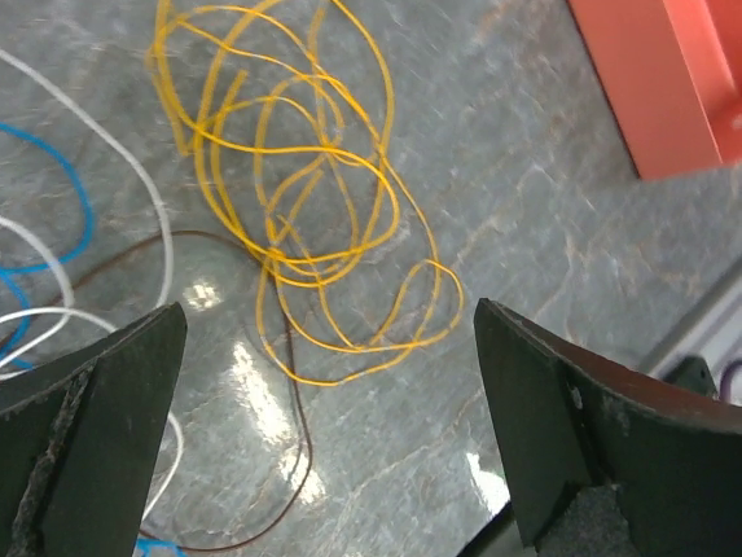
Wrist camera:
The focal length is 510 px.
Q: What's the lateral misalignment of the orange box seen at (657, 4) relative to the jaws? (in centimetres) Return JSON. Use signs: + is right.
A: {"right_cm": 21.2}
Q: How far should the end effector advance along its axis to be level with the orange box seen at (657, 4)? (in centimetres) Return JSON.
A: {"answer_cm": 25.2}
